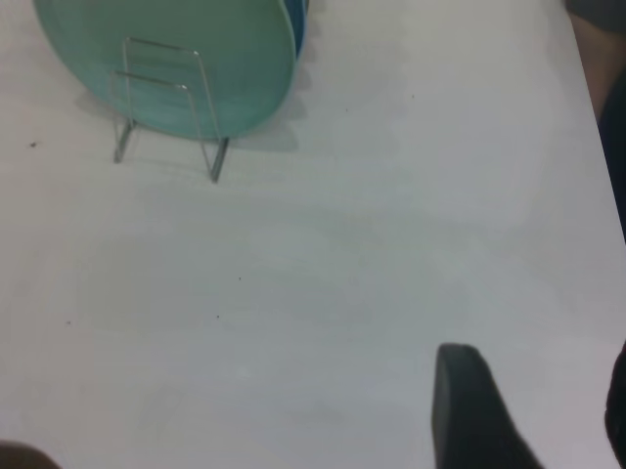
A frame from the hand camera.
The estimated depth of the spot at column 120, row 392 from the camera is 413 mm.
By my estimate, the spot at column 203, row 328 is 442 mm from the camera.
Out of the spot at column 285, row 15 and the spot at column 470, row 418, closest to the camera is the spot at column 470, row 418.
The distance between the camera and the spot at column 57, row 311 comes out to 440 mm.
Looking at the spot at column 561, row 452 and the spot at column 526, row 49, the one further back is the spot at column 526, row 49.
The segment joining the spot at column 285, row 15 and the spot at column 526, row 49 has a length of 319 mm.
